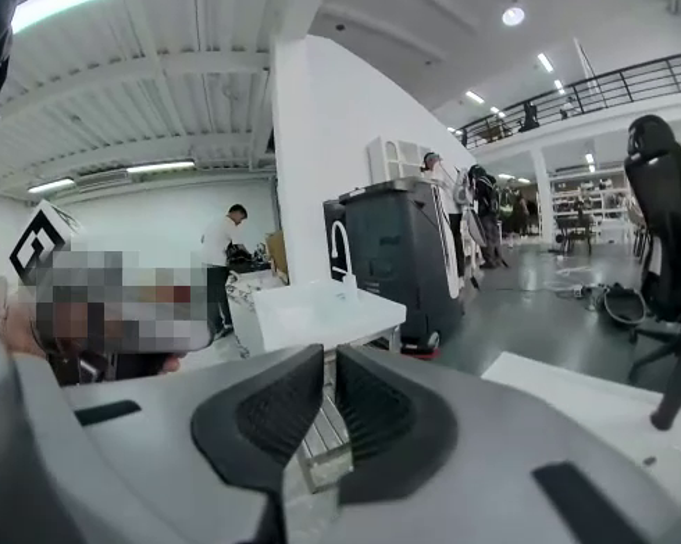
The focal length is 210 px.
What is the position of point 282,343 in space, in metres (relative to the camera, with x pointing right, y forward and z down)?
(-0.155, 0.556, 0.198)

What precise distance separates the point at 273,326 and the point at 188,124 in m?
3.363

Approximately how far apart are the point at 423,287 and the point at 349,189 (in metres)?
1.662

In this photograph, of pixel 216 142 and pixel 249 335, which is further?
pixel 216 142

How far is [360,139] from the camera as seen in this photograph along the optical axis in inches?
91.77

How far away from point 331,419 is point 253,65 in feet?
8.968

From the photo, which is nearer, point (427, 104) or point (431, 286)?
point (431, 286)

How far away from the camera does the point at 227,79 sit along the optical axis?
5.107 feet

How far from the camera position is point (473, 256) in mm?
3131

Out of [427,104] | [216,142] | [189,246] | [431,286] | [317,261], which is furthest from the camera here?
[427,104]

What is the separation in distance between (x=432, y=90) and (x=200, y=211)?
7.164 meters

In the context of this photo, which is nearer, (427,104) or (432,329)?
(432,329)

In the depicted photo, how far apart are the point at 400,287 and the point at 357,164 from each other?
6.098 ft

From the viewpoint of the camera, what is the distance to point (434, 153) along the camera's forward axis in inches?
81.14

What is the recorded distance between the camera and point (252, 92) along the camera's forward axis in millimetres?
1894

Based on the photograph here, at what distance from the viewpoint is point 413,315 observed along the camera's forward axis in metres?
1.150

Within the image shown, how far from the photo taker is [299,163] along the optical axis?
4.001ft

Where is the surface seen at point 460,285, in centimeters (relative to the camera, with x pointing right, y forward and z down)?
(136.0, 223.8, 17.3)

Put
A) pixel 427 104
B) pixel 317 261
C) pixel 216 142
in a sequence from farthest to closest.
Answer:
pixel 427 104 → pixel 216 142 → pixel 317 261

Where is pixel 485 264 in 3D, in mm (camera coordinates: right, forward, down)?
(2276, 2968, -69)

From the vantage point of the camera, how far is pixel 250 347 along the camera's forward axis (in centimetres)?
148.0

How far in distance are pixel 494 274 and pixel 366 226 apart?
7.739 feet

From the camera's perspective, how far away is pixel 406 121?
261.8 centimetres
